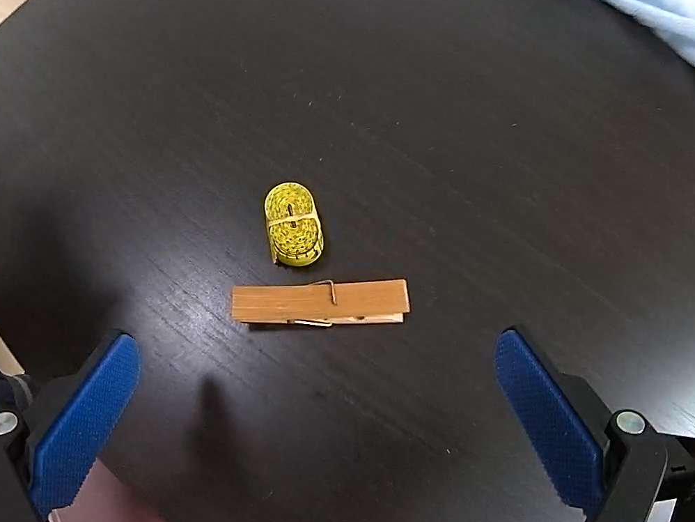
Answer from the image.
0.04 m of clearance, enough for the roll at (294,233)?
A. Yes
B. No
A. Yes
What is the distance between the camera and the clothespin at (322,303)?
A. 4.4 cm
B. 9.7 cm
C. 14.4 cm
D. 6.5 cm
C. 14.4 cm
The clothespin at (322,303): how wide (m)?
0.015 m
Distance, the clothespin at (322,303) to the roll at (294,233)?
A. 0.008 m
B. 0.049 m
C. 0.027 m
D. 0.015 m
C. 0.027 m
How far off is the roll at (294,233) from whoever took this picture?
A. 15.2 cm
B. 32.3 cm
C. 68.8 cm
A. 15.2 cm
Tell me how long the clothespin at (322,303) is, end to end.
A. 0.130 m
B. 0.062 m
B. 0.062 m
